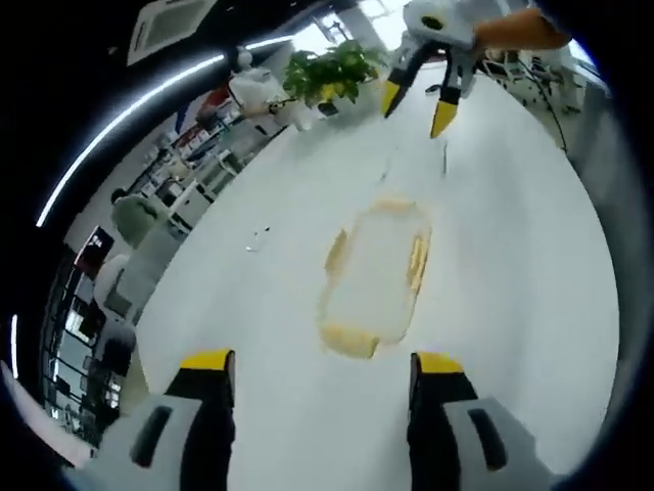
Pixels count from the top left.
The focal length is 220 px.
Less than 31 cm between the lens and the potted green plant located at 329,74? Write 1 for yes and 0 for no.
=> 0
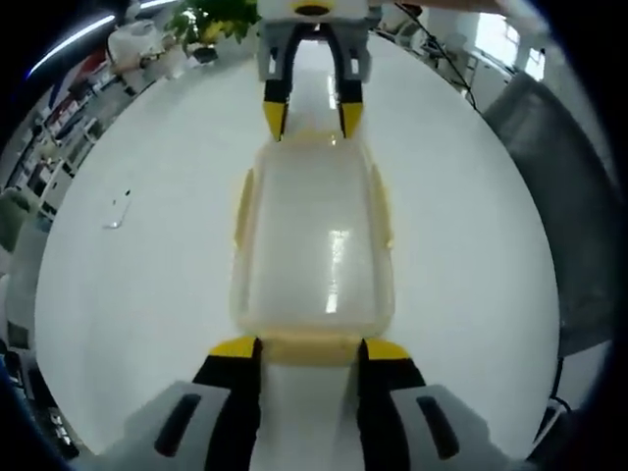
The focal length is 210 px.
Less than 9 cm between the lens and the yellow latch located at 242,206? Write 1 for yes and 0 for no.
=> 0
